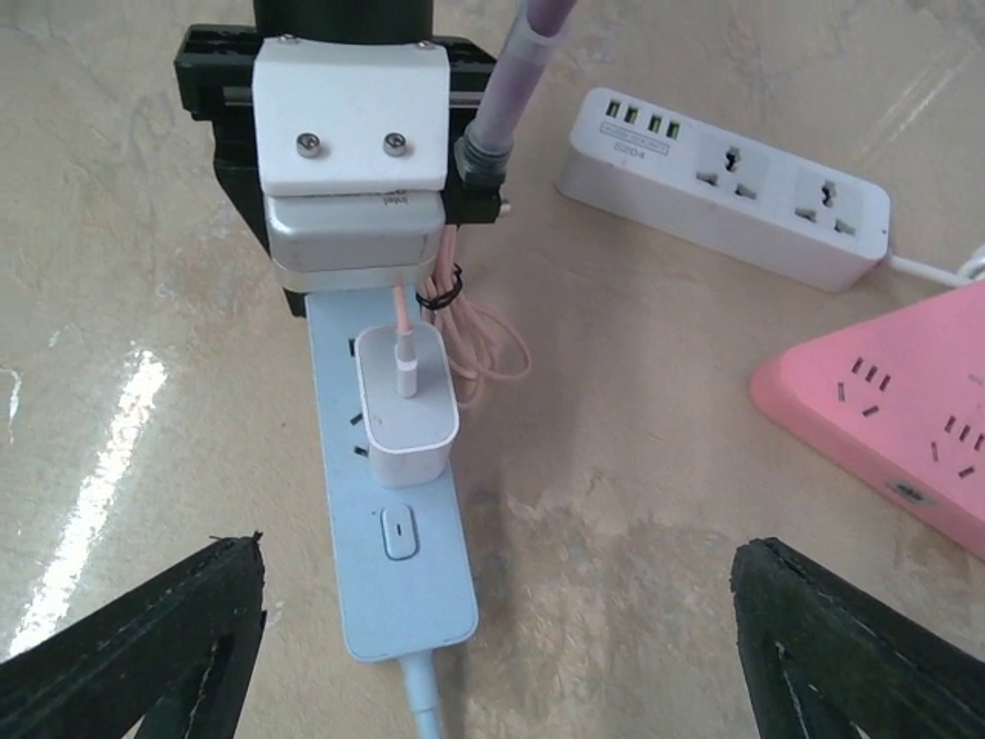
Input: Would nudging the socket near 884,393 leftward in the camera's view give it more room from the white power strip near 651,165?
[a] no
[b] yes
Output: a
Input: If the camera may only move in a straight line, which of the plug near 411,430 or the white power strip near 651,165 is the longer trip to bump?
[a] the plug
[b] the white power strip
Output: b
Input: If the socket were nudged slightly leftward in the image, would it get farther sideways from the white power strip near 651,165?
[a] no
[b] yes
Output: a
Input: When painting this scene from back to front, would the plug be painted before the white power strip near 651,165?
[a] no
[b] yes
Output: a
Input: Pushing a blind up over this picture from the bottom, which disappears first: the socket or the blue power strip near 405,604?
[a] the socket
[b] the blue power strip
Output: b
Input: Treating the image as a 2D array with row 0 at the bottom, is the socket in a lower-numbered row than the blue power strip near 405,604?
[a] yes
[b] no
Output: b
